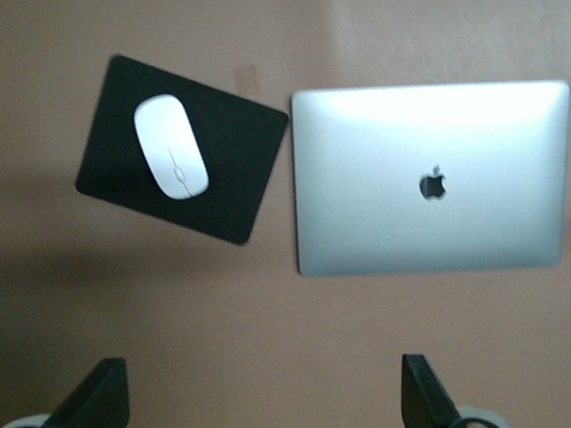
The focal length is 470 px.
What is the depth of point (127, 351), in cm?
56.3
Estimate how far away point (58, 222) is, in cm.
53.4
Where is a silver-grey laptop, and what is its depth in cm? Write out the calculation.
Pixel: (421, 179)
Edges: (295, 184), (564, 173)
Span in pixels = √((564 - 295)² + (184 - 173)²) = 269 px
Actual span ≈ 30.2 cm
Distance from the camera = focal length · actual span / span in pixels = 470 · 30.2 / 269 = 52.8 cm
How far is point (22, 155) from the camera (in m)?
0.52
